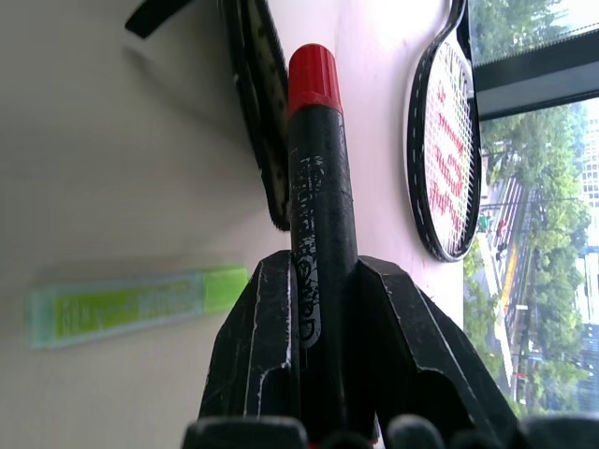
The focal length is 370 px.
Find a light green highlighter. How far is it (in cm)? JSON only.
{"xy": [71, 313], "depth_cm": 11.2}
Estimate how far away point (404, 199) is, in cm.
34.1
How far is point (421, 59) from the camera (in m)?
0.371
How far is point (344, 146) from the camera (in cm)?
11.0
